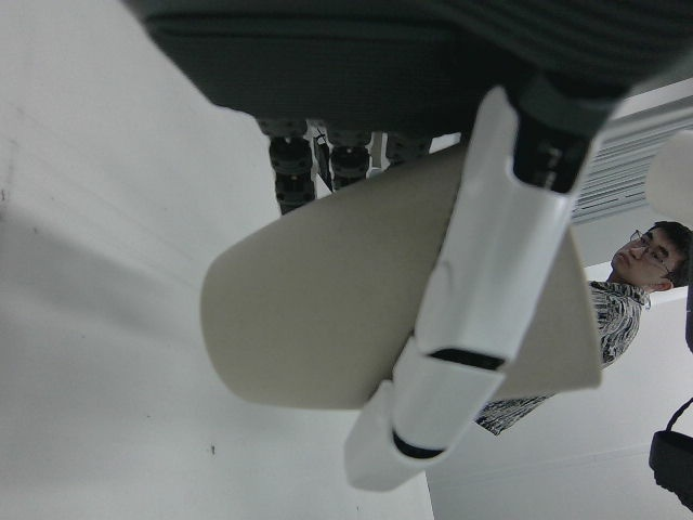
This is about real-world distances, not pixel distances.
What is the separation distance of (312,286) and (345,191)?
1.00 inches

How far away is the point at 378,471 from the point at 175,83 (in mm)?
497

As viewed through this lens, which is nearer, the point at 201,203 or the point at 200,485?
the point at 200,485

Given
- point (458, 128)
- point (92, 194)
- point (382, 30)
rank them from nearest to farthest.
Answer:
point (382, 30)
point (458, 128)
point (92, 194)

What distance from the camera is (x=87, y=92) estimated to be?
0.37m

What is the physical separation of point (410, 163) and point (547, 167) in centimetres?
5.1

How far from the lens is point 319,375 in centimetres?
12.2

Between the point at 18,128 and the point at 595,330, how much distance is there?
13.05 inches

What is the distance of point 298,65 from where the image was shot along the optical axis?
82mm

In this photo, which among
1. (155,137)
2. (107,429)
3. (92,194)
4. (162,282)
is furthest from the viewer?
(155,137)

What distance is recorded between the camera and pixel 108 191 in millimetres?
366

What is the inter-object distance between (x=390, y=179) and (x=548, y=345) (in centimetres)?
5.2

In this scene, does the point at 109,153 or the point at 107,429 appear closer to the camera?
the point at 107,429

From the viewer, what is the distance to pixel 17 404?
252 mm

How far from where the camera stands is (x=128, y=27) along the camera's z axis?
452 millimetres

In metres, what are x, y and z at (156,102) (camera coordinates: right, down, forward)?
(-0.178, -0.145, 0.465)

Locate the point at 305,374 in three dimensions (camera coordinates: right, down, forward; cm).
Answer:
(-1.0, 2.9, 12.4)

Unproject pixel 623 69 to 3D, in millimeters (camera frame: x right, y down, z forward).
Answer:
(34, -23, 61)

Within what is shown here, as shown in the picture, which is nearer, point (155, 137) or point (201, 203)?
point (155, 137)

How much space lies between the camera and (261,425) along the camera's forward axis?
19.20 inches

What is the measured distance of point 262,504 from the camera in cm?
44.8

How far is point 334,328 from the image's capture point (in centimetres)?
11.8

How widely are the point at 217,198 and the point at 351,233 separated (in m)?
0.44
